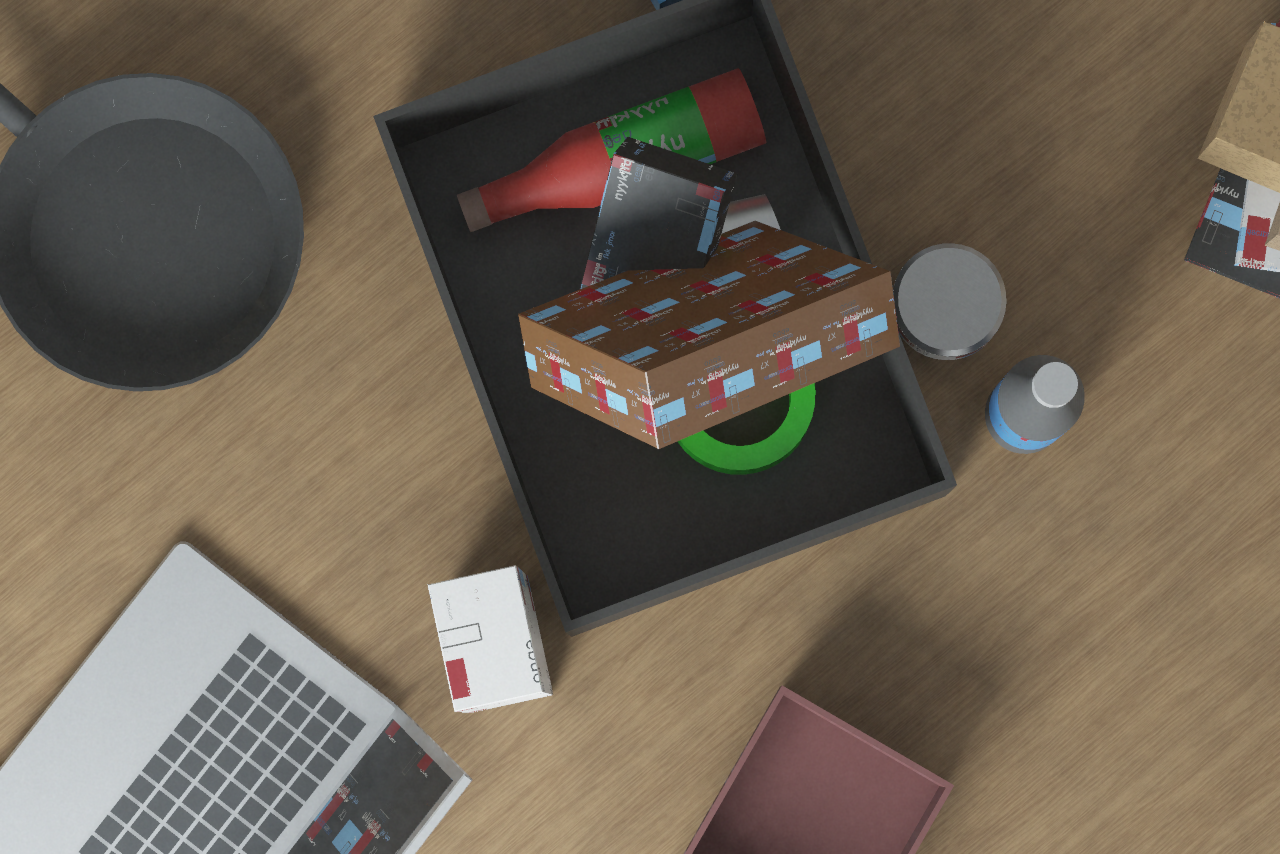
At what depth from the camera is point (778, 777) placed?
259.6 cm

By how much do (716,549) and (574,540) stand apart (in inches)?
4.21

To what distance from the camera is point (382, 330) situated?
2634mm

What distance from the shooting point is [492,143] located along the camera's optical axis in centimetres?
264.2

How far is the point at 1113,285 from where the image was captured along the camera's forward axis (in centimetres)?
262.7

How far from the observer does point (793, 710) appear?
2601 millimetres

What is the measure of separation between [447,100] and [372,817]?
1.713ft

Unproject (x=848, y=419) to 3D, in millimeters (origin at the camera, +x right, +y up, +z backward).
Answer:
(157, 6, -2619)

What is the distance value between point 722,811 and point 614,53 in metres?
0.571

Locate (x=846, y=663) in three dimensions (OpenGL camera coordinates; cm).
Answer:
(15.5, -17.7, -260.6)

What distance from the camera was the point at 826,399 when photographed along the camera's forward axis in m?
2.620

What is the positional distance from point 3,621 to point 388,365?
1.140 feet

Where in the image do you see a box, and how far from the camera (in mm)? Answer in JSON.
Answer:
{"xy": [490, 639], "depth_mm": 2438}

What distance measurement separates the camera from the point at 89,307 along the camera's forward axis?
2635 mm

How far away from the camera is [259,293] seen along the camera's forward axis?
103.69 inches

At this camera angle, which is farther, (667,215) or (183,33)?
(183,33)
